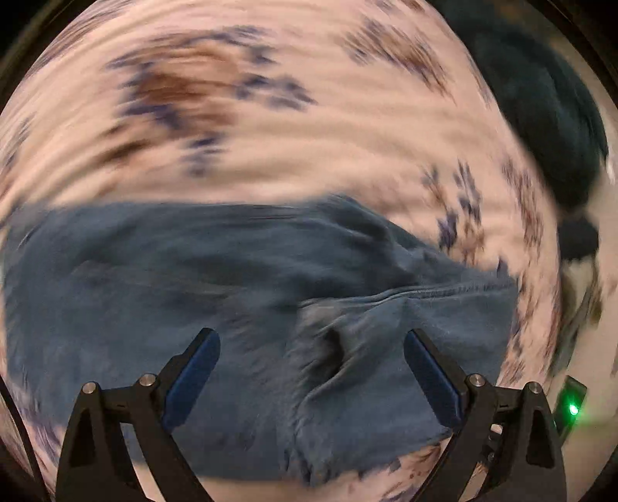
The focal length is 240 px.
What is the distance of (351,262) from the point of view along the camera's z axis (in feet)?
0.58

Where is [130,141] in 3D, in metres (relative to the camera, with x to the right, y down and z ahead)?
(-0.148, -0.100, 0.135)

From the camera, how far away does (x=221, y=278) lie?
150 mm

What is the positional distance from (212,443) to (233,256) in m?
0.15

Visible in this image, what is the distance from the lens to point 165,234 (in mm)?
140

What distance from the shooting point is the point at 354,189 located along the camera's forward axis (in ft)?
0.64

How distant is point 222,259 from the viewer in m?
0.15

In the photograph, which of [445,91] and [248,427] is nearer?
[248,427]

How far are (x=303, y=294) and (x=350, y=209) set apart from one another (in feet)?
0.24

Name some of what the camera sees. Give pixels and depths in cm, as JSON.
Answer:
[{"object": "floral blanket", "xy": [270, 146], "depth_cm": 17.3}]

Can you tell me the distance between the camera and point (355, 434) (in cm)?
15.9

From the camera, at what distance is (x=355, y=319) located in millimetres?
171

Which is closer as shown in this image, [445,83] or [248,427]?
[248,427]

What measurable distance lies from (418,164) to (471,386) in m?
0.23

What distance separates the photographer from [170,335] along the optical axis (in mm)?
136

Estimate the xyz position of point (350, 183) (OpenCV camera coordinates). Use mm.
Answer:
(35, -67, 194)

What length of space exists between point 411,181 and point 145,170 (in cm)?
24.5

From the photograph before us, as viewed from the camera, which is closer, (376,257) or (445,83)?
(376,257)
